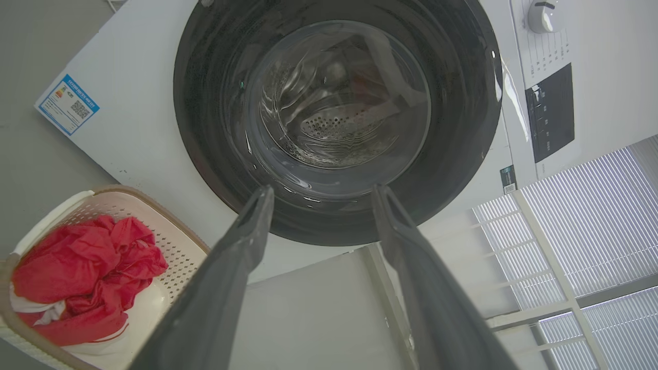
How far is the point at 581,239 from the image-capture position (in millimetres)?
1349

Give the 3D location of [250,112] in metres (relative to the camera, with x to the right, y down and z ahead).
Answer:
(-0.134, -0.116, 0.439)

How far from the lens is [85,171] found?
493 millimetres

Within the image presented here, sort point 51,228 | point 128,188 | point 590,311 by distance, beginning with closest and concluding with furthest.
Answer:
point 51,228
point 128,188
point 590,311

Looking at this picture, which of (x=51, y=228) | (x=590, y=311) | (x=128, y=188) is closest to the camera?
(x=51, y=228)

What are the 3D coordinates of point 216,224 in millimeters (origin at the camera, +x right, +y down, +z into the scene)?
(-252, 104, 572)

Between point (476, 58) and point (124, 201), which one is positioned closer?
point (476, 58)

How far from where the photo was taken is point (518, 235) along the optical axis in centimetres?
151.7

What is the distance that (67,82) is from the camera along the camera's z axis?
1.328 ft

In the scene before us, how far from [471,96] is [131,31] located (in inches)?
19.86

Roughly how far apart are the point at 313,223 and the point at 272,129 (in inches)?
7.90

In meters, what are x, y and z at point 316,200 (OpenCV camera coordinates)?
(-0.022, 0.044, 0.499)

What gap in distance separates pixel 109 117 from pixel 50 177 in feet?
0.522

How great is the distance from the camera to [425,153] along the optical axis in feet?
1.399

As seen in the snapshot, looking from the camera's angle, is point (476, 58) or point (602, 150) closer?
point (476, 58)

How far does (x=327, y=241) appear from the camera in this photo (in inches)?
20.47

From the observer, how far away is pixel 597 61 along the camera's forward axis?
15.23 inches

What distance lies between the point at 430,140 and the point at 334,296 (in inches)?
38.17

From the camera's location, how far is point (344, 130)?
477 mm

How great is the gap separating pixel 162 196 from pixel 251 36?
38.8cm

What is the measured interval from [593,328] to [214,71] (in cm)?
207.0

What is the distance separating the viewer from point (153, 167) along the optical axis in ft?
1.618

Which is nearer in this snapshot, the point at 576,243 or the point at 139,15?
the point at 139,15
